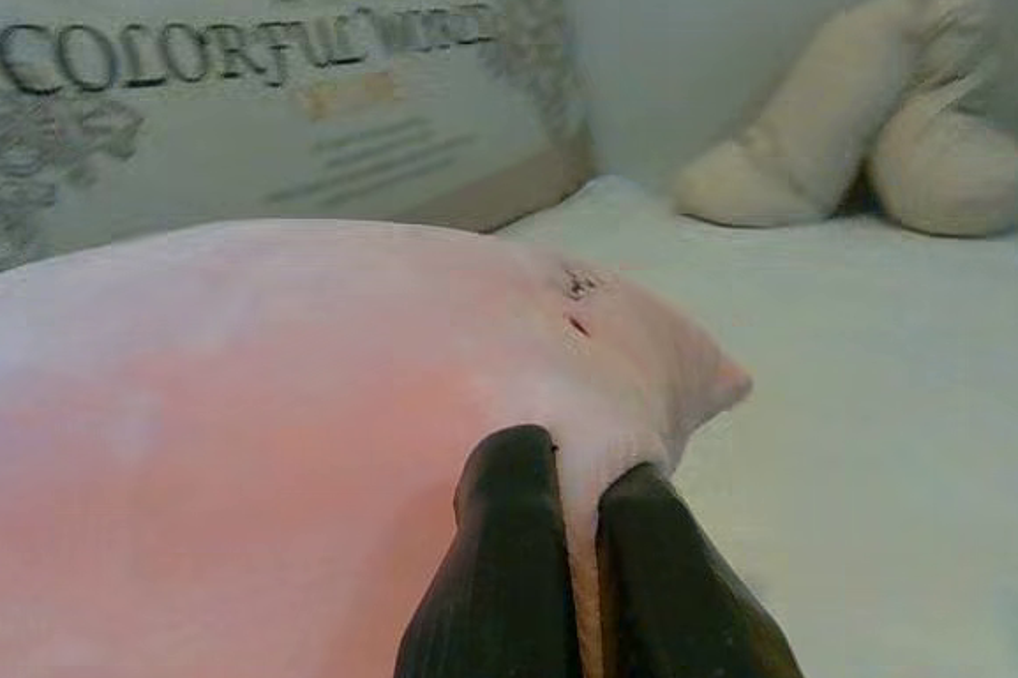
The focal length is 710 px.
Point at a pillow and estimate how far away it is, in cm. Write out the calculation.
Location: (785, 172)
Edge pixels: (780, 90), (859, 166)
Apparent span = √((859 - 780)² + (166 - 90)²) = 110 px
Physical span ≈ 16.2 cm
Depth = focal length × physical span / apparent span = 710 × 16.2 / 110 = 104.6 cm
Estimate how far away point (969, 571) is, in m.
0.42
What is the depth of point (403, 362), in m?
0.14
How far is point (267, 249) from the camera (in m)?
0.19
